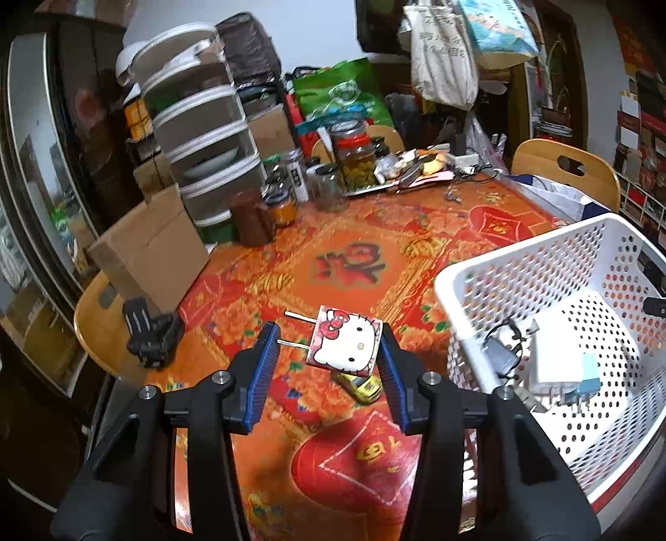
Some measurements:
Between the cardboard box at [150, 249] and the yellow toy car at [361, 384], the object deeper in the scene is the cardboard box.
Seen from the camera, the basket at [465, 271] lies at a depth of 19 centimetres.
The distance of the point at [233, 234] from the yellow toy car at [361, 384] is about 52 centimetres.
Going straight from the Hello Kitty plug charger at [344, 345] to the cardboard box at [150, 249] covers 46 centimetres.
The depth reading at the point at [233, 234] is 63 centimetres.
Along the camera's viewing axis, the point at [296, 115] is 105 centimetres out.
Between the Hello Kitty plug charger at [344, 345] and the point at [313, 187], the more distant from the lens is the point at [313, 187].
